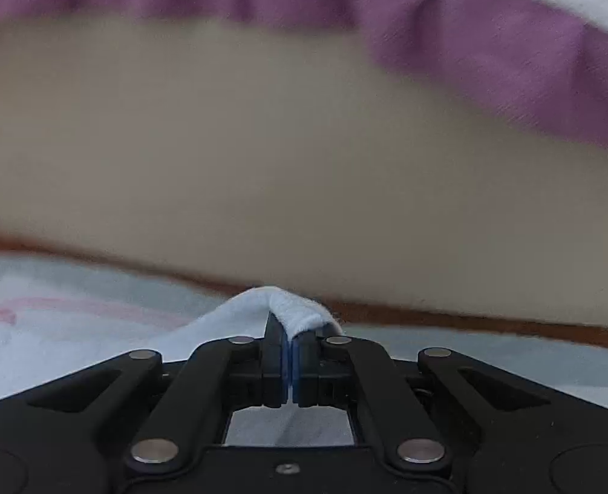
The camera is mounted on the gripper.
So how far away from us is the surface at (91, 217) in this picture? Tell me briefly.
The z-distance from the camera to the surface at (91, 217) is 278 mm.
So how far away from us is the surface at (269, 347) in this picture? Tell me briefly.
The z-distance from the camera to the surface at (269, 347) is 103 mm.
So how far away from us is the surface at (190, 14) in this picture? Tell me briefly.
The z-distance from the camera to the surface at (190, 14) is 181 mm.
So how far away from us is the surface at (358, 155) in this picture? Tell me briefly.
The z-distance from the camera to the surface at (358, 155) is 214 mm.
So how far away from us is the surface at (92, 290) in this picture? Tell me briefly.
The z-distance from the camera to the surface at (92, 290) is 271 mm.
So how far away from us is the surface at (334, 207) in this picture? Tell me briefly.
The z-distance from the camera to the surface at (334, 207) is 236 mm.
